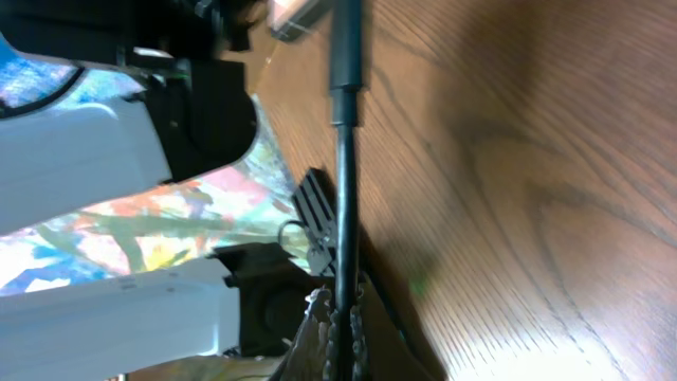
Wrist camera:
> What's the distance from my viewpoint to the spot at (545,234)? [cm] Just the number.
24.9
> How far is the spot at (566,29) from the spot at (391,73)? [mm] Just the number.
186
